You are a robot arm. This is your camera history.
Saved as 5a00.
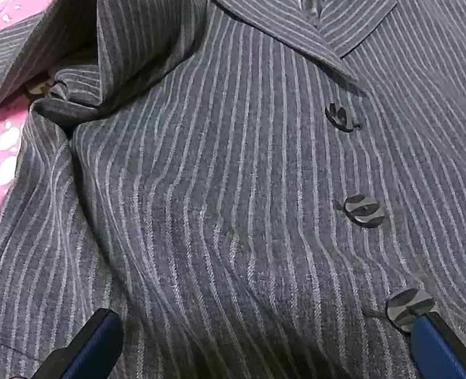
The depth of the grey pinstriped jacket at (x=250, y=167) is 19 cm.
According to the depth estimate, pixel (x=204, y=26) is 29 cm from the camera.
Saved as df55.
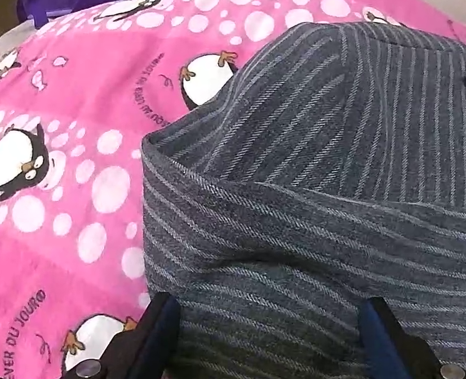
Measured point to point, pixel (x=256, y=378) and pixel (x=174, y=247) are 5 cm apart.
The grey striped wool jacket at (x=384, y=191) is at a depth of 12 cm.
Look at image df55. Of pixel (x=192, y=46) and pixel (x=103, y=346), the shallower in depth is pixel (x=103, y=346).
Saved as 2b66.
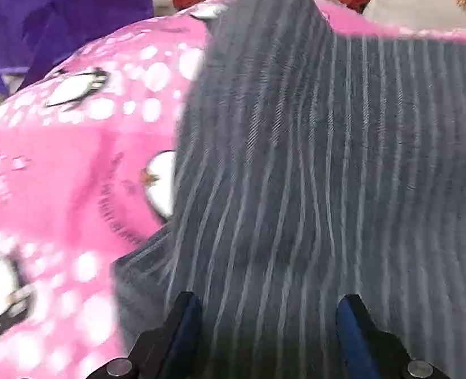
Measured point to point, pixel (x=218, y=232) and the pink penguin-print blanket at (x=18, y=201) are 13 cm apart.
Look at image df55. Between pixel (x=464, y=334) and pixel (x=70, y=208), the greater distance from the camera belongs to pixel (x=70, y=208).
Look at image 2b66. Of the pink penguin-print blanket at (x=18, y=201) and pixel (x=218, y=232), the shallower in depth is pixel (x=218, y=232).
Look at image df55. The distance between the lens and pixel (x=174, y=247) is 11 cm.
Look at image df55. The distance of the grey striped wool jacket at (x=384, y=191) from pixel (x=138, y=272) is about 9 cm.
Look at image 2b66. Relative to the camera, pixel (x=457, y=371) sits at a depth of 9 cm.
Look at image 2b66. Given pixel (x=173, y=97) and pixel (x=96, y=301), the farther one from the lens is pixel (x=173, y=97).
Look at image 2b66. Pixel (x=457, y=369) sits 9 cm from the camera.
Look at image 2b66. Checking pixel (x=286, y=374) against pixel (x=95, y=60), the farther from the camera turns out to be pixel (x=95, y=60).
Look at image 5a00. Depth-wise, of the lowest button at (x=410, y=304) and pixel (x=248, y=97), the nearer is the lowest button at (x=410, y=304).
